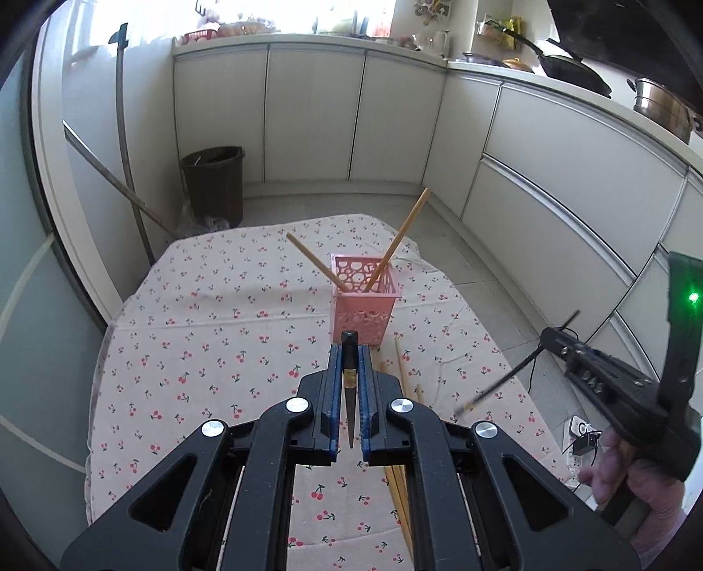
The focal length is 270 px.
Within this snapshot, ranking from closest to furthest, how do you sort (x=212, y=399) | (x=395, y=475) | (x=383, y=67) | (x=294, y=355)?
(x=395, y=475) < (x=212, y=399) < (x=294, y=355) < (x=383, y=67)

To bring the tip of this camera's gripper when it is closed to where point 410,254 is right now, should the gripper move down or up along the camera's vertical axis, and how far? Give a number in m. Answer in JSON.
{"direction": "up", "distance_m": 0.099}

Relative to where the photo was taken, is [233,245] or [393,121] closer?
[233,245]

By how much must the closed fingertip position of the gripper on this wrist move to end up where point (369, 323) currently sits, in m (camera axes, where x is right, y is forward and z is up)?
(0.023, 0.210, -0.012)

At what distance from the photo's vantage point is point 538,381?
638mm

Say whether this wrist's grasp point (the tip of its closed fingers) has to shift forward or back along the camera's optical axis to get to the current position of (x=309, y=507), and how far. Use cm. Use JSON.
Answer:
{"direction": "forward", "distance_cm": 7.9}

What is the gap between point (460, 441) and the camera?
63 mm

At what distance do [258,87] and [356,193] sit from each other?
72.9cm

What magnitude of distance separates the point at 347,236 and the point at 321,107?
2.603 ft

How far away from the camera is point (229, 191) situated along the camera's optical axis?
88.8 centimetres

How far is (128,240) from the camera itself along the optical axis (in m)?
0.574

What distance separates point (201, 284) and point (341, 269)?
0.253 m

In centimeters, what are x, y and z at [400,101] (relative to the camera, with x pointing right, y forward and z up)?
(22.4, 102.4, 85.3)

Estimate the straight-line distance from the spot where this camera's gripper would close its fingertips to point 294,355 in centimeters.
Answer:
23.9

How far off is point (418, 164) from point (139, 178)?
1.258 metres

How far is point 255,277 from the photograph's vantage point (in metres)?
0.437

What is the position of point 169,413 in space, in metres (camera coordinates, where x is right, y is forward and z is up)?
(-0.225, 0.253, -0.158)

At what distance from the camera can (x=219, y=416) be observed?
269 millimetres

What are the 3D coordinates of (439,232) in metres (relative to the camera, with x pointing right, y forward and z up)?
(0.404, 1.181, 0.249)

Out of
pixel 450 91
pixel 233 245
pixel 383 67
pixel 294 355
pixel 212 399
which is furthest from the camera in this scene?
pixel 450 91

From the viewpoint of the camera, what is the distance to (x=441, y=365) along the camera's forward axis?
36.2 cm

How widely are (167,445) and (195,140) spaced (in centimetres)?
116.6

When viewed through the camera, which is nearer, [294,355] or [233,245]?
[294,355]

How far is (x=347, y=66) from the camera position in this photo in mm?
860

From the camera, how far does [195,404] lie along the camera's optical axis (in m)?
0.272

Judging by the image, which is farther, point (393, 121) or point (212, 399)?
point (393, 121)

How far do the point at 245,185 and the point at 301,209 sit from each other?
304mm
